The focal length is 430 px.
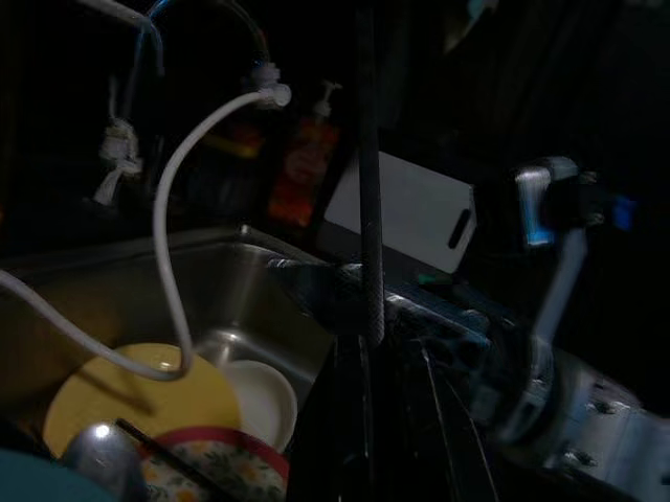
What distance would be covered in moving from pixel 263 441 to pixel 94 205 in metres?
0.353

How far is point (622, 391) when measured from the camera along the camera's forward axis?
0.636 feet

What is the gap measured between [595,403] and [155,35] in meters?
0.387

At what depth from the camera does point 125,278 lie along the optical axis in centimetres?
49.5

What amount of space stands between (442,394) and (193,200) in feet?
2.152

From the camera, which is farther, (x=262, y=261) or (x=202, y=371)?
(x=262, y=261)

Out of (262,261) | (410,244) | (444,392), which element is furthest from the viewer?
(410,244)

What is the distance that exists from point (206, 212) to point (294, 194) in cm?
16.7

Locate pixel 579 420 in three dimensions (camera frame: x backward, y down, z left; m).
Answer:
(-0.183, 0.074, -0.105)

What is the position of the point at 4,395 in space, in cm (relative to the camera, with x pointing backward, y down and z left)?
(-39.9, 13.7, 31.7)

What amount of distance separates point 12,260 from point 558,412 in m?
0.435

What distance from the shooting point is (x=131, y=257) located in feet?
1.632

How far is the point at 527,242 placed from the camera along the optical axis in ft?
0.654

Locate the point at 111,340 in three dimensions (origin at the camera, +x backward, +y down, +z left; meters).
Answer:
(-0.510, 0.108, 0.276)

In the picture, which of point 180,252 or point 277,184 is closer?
point 180,252

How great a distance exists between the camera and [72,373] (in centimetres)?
46.3

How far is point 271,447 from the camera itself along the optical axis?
0.511 metres

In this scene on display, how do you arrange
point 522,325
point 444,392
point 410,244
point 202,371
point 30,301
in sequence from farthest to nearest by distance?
point 410,244 > point 202,371 > point 30,301 > point 522,325 > point 444,392

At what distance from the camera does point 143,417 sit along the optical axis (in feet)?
1.570

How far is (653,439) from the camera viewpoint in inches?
7.31

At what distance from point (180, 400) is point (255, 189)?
383mm

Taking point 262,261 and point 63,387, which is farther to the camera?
point 262,261

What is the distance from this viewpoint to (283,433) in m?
0.523
